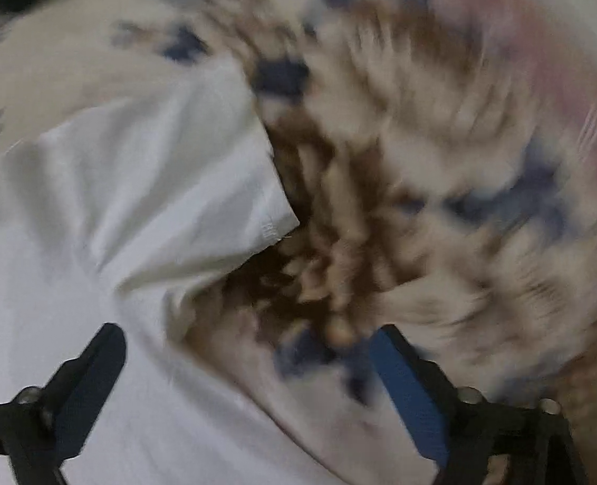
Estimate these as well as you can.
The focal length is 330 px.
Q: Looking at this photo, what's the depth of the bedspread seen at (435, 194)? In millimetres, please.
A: Roughly 209 mm.
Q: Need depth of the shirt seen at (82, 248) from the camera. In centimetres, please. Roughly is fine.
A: Roughly 18 cm.
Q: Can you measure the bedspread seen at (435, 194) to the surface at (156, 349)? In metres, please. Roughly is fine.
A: Roughly 0.20 m.
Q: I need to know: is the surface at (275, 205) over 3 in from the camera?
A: Yes.
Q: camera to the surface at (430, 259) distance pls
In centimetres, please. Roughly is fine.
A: Roughly 20 cm.
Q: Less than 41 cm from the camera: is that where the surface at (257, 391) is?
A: Yes.
